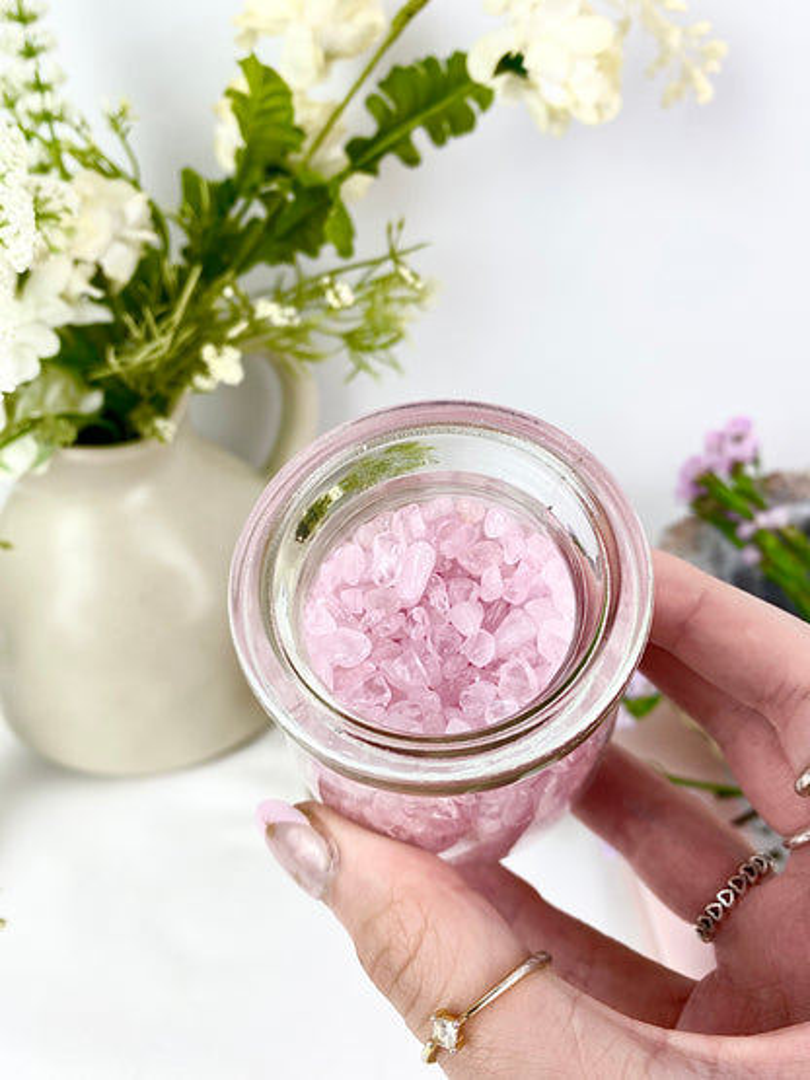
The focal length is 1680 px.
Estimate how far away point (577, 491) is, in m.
0.253
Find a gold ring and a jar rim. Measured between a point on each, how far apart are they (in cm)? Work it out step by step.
Gold ring: pixel (456, 1022), depth ≈ 23.5 cm
Jar rim: pixel (522, 726), depth ≈ 23.0 cm
Gap across the image ≈ 4.3 cm
Depth gap = 23.5 - 23.0 = 0.5 cm
Distance = √(gap across the image² + depth gap²) = √(4.3² + 0.5²) = 4.3 cm
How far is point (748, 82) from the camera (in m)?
0.331
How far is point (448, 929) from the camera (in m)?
0.240
